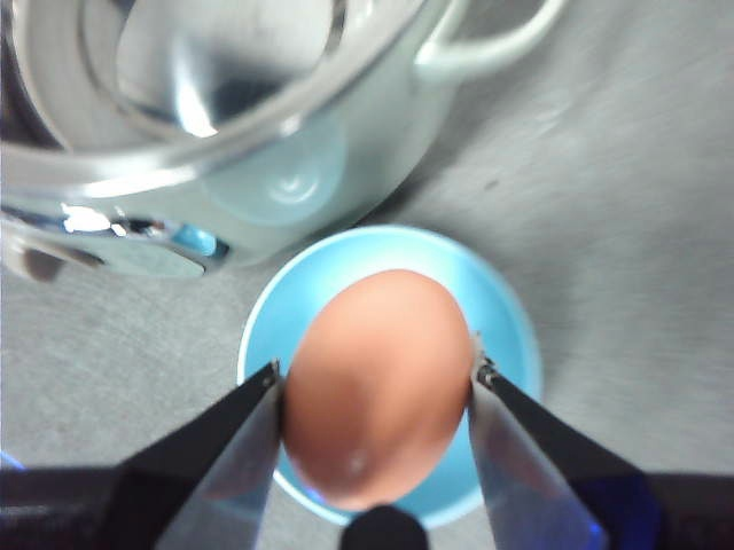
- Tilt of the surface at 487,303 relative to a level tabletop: 72 degrees
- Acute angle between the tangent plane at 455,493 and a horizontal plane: 68 degrees
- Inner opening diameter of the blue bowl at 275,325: 114 mm
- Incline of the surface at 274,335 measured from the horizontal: 66 degrees
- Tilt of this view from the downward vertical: 10 degrees
